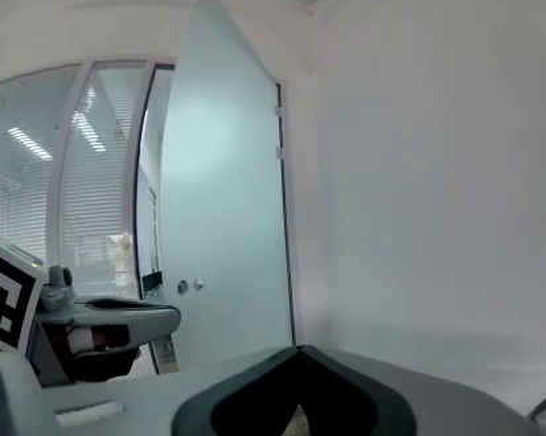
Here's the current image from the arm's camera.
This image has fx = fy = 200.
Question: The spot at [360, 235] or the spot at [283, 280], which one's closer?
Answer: The spot at [360, 235]

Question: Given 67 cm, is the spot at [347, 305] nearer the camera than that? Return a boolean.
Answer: False

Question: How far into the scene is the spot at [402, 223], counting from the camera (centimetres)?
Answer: About 72.1 cm

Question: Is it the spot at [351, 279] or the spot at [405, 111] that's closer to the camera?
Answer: The spot at [405, 111]

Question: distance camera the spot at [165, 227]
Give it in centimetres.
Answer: About 49.8 cm

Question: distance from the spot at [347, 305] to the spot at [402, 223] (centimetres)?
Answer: About 58.8 cm

